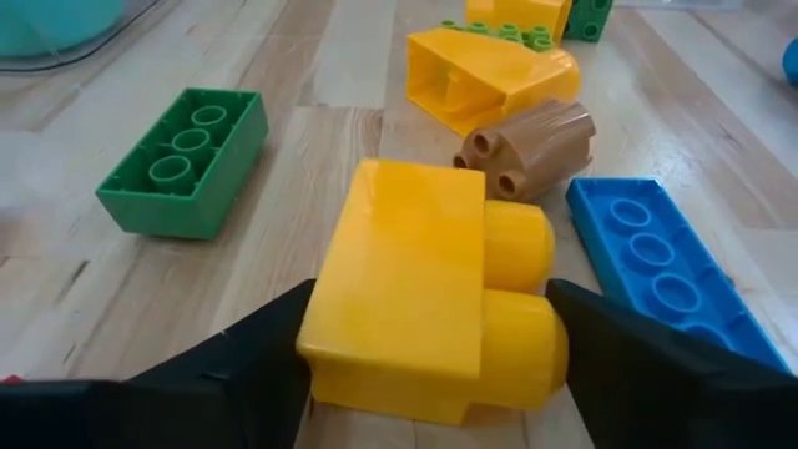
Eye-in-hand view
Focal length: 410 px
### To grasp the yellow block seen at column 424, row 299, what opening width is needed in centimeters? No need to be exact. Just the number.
6

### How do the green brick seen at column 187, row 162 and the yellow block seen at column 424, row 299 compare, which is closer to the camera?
yellow block

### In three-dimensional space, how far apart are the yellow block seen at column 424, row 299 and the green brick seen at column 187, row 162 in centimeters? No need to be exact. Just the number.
10

